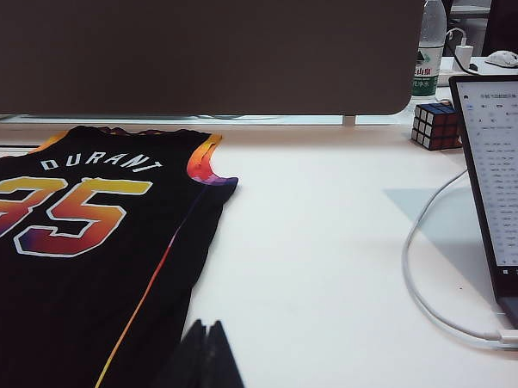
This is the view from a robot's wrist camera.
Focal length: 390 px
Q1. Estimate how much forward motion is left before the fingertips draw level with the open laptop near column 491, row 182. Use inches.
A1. 9.4

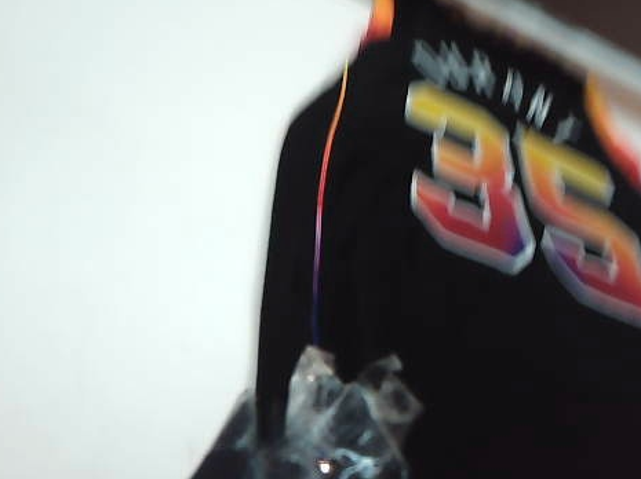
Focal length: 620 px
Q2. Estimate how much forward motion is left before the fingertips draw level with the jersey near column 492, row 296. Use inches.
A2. 9.2

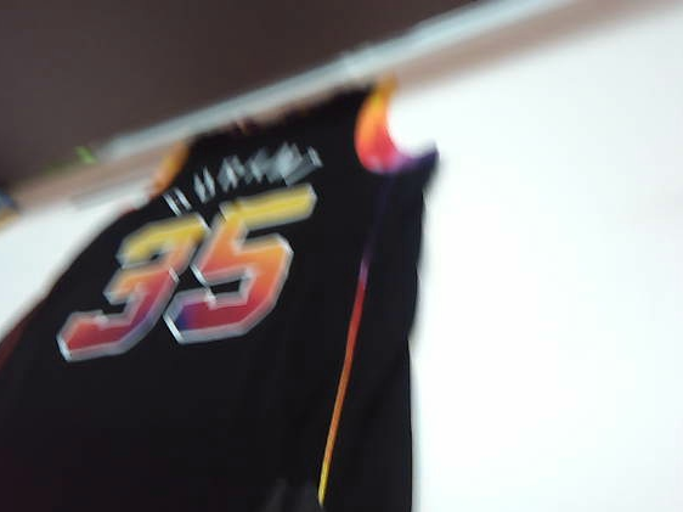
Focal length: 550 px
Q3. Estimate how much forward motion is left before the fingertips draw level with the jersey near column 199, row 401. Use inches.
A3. 8.2

